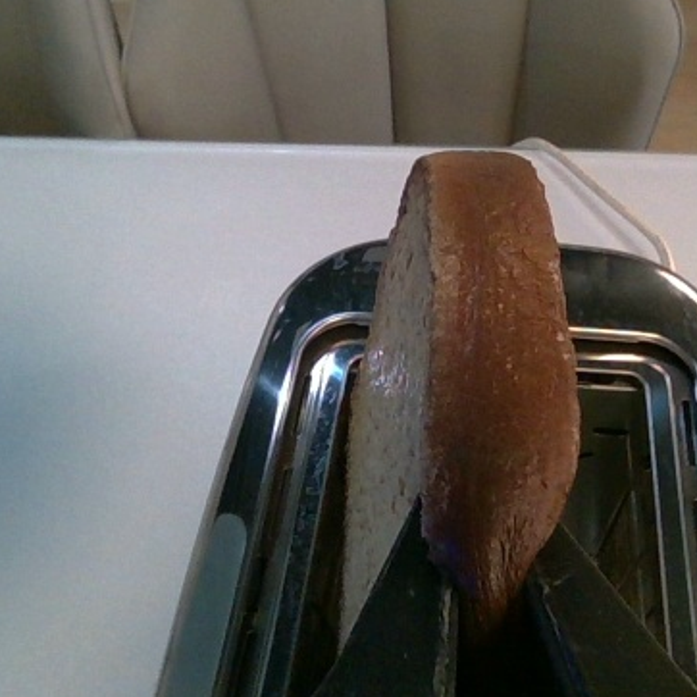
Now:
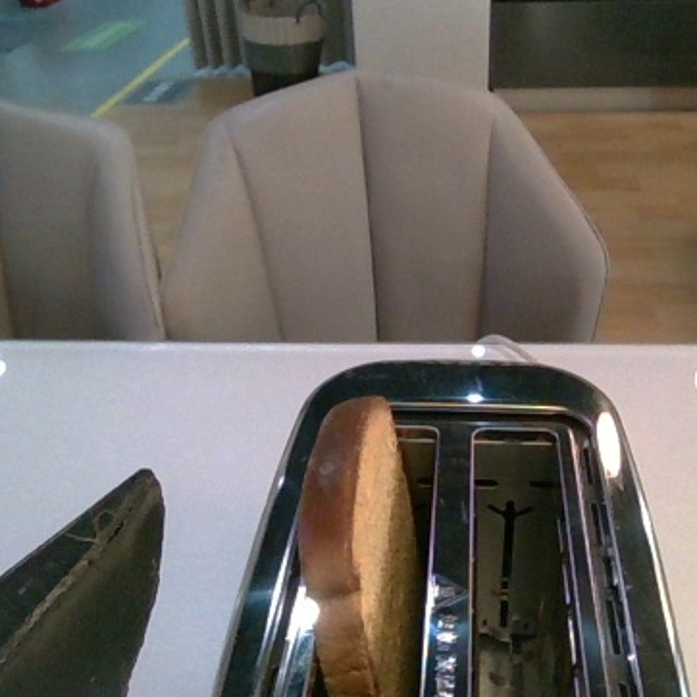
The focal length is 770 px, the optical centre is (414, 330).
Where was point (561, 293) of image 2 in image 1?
[620, 78]
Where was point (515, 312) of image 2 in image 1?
[560, 101]
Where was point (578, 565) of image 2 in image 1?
[678, 628]
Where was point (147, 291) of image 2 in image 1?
[106, 73]
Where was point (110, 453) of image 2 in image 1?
[70, 289]
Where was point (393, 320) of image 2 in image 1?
[412, 104]
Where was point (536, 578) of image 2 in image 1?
[589, 529]
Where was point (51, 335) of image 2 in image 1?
[5, 123]
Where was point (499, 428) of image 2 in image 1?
hidden
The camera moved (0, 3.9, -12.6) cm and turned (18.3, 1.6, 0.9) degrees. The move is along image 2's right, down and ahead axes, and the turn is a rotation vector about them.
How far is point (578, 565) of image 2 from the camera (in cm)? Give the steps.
Same point in image 1: (678, 628)
Lens distortion: small
Corrected for the turn = (678, 628) rotated by (-18.3, -1.6, -0.9) degrees = (713, 953)
Shift in y = 953 - 565 = 388 px
Pixels from centre = 953 - 330 = 623 px
Depth = (focal length · move down - pixels from centre · move ahead) / shift = (770 · 3.9 - 623 · (-12.6)) / 388 = (3003 - (-7849.8)) / 388 = 10852.8 / 388 = 28.0 cm
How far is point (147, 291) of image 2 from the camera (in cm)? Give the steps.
Same point in image 1: (106, 73)
Lens distortion: small
Corrected for the turn = (106, 73) rotated by (-18.3, -1.6, -0.9) degrees = (95, 331)
Shift in x = 95 - 147 = -52 px
Pixels from centre = 95 - 414 = -319 px
Depth = (focal length · move right - pixels from centre · move ahead) / shift = (770 · 0 - (-319) · (-12.6)) / (-52) = (0 - 4019.4) / (-52) = -4019.4 / (-52) = 77.3 cm
